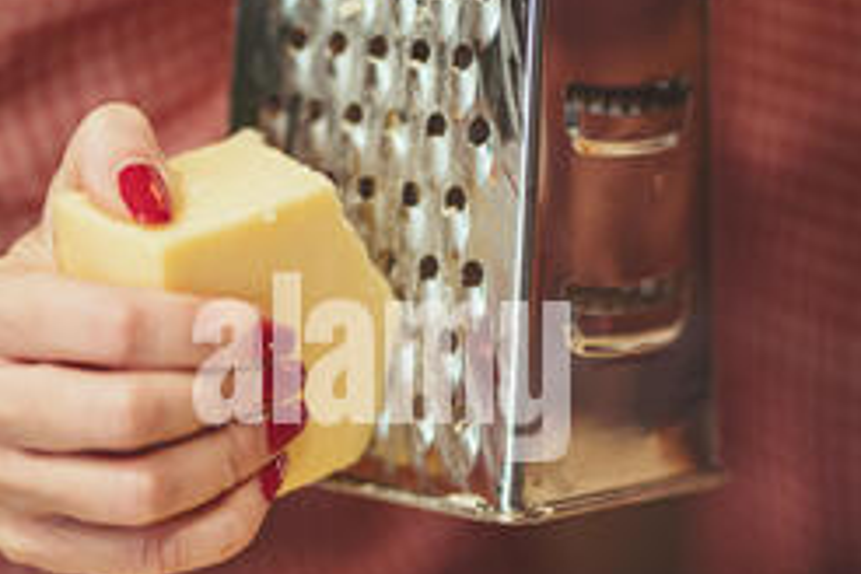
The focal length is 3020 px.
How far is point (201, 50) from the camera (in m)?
0.941
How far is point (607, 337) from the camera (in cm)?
71.5
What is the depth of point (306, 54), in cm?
74.1
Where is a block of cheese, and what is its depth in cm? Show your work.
Location: (243, 264)
Edges: (61, 194), (383, 390)
Size in pixels = √((383 − 61)² + (390 − 194)²) = 377 px
Real size ≈ 8.5 cm
Distance from the camera = focal length × real size ÷ size in pixels = 3020 × 8.5 ÷ 377 = 68.1 cm
